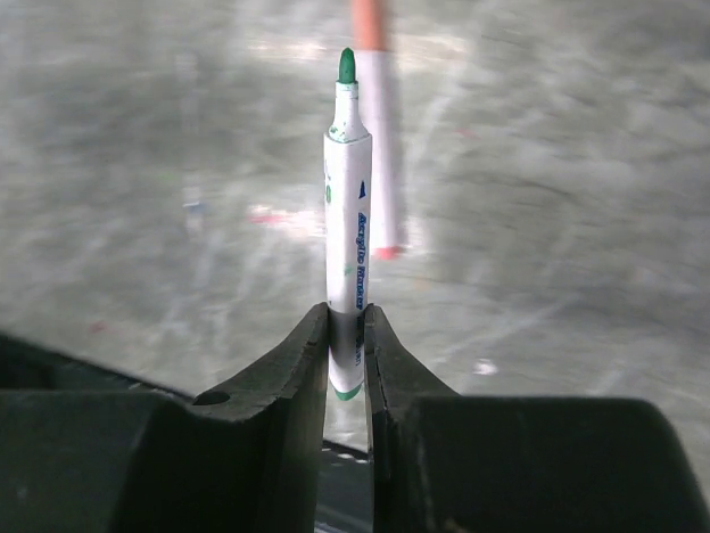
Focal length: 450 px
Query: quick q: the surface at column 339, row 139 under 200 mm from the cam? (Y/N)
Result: Y
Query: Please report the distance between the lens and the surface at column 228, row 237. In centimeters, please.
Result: 25 cm
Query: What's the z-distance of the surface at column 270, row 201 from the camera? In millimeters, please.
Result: 236 mm
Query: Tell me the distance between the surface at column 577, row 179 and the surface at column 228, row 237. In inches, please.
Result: 7 in
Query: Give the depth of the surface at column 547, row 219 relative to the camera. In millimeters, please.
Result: 189 mm
